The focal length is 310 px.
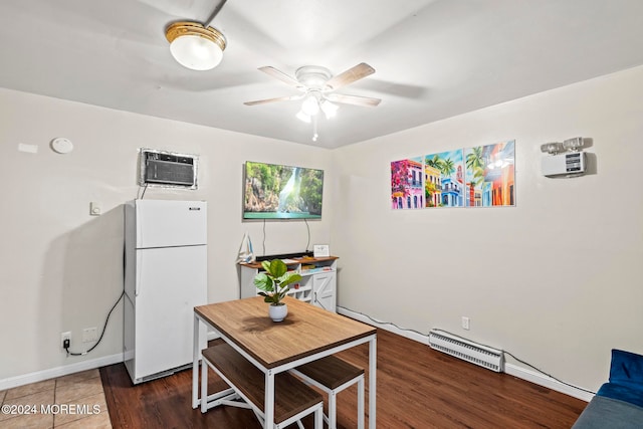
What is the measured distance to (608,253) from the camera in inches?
91.1

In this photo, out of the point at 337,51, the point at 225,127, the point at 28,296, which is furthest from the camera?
the point at 225,127

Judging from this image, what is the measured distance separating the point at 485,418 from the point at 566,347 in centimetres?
93

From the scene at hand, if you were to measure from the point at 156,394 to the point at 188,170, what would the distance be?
2.13 m

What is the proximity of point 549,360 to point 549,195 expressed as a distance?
4.46 ft

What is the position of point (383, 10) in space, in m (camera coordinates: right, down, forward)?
(0.31, -1.04, 1.60)

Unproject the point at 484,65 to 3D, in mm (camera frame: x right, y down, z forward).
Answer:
(1122, -1022, 2160)

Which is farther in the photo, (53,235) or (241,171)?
(241,171)

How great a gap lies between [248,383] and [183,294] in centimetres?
137

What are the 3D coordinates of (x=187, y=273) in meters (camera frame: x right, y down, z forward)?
(-1.25, 0.55, 2.92)

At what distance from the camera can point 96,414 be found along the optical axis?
225cm

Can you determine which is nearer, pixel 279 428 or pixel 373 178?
pixel 279 428

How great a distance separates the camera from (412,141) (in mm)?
3666

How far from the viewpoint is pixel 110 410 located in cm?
230

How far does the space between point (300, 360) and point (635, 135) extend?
272 centimetres

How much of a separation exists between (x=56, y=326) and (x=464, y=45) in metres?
3.88

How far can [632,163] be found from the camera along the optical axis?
2.22 metres

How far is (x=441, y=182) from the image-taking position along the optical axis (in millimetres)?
3373

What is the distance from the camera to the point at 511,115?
9.21ft

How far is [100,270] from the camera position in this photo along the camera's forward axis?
297cm

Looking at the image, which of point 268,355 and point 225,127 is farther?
point 225,127

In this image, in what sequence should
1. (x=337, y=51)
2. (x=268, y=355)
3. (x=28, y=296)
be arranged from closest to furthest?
(x=268, y=355) → (x=337, y=51) → (x=28, y=296)

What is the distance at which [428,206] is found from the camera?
3.49 metres
